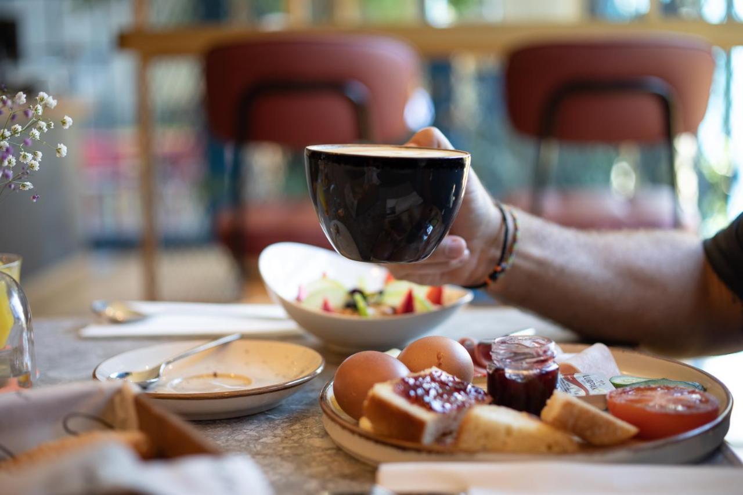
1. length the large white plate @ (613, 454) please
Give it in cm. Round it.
about 24 centimetres
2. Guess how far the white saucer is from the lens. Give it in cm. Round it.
about 87 centimetres
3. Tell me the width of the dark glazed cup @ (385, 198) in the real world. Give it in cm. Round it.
about 10 centimetres
